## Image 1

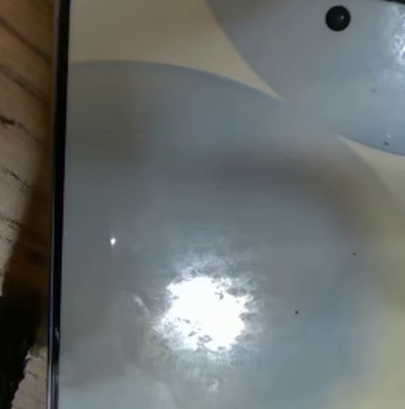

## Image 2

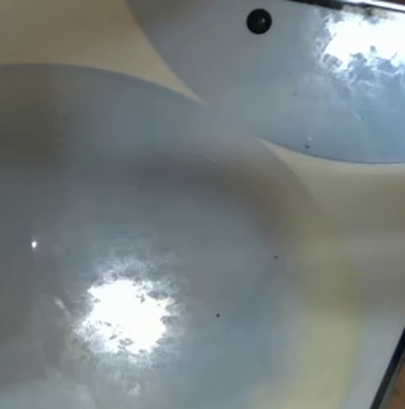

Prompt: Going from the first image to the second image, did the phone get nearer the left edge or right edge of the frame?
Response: left edge

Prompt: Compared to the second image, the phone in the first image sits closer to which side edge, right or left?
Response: right

